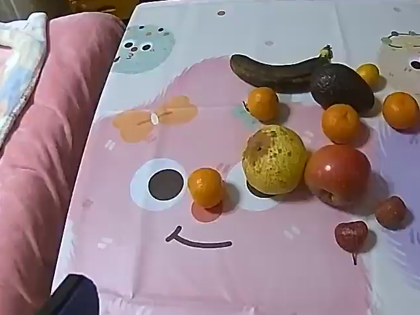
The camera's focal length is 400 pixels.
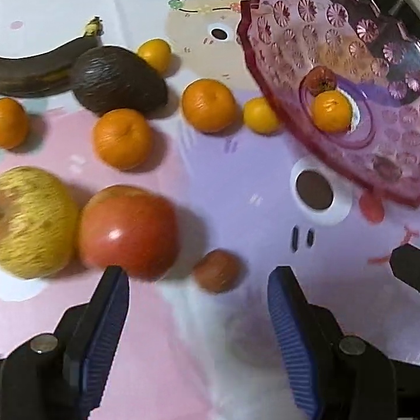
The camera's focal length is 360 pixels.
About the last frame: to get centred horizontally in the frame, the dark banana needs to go right.
